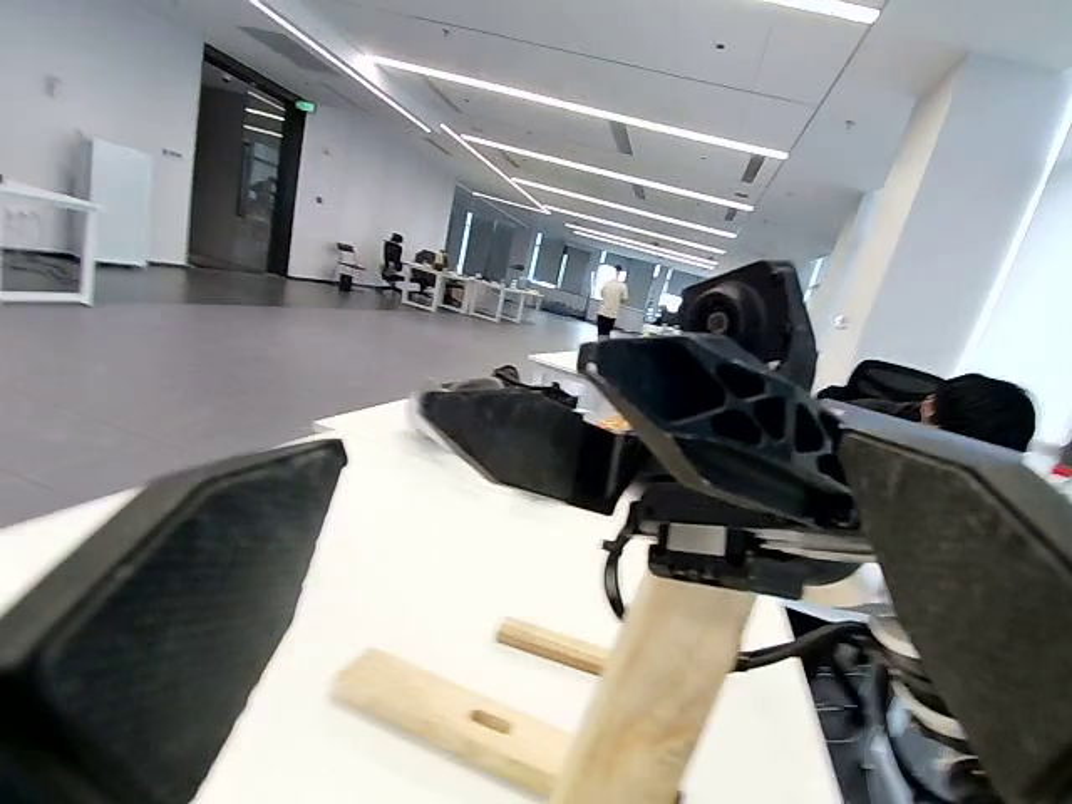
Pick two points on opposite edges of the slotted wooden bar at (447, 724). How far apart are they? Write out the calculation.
True size ≈ 4.1 cm
Edge pixels: (437, 749), (464, 688)
Size in pixels = √((464 − 437)² + (749 − 688)²) = 67 px
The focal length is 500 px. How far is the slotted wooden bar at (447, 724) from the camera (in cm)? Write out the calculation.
Distance from the camera = focal length × true size / size in pixels = 500 × 4.1 / 67 = 30.6 cm
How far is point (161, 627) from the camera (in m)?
0.07
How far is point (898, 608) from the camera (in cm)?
7.5
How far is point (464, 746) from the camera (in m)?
0.31
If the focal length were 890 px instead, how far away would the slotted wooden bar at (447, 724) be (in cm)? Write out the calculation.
Distance from the camera = focal length × true size / size in pixels = 890 × 4.1 / 67 = 54.5 cm
